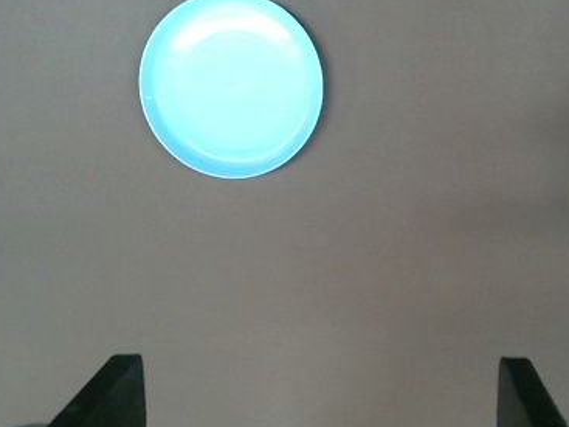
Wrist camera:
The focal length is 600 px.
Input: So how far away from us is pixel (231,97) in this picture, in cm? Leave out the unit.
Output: 61.0
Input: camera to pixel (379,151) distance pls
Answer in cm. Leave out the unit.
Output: 60.6
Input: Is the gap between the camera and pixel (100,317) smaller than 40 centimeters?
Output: Nope
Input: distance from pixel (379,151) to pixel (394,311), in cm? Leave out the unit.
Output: 17.4
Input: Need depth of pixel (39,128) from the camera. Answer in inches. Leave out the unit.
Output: 25.9
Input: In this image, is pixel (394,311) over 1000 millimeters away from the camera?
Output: Nope
